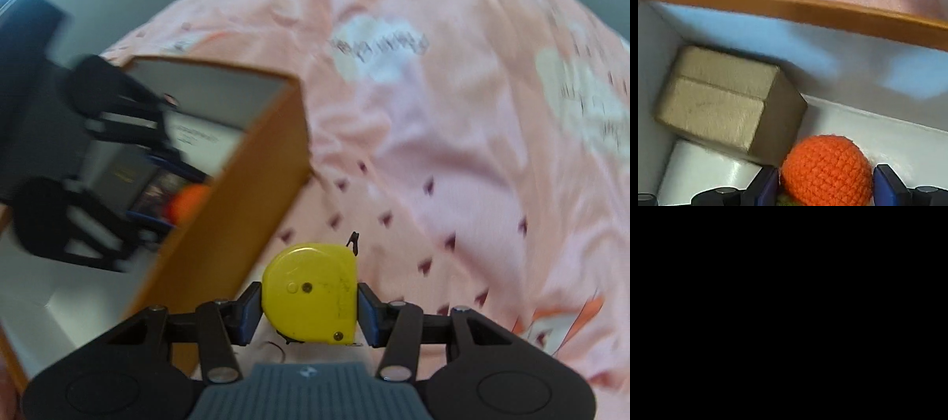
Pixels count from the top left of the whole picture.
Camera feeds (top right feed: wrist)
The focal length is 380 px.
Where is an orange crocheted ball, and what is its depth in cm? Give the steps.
Pixel: (826, 177)
Edges: (801, 203), (861, 152)
Span in pixels = √((861 − 801)² + (203 − 152)²) = 79 px
Physical span ≈ 3.0 cm
Depth = focal length × physical span ÷ span in pixels = 380 × 3.0 ÷ 79 = 14.4 cm
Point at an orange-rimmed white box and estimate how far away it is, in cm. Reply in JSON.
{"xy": [879, 21], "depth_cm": 12.1}
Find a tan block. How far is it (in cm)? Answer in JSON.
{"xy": [728, 97], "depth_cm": 17.7}
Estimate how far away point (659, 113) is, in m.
0.180
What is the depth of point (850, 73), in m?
0.173
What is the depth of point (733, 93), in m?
0.178
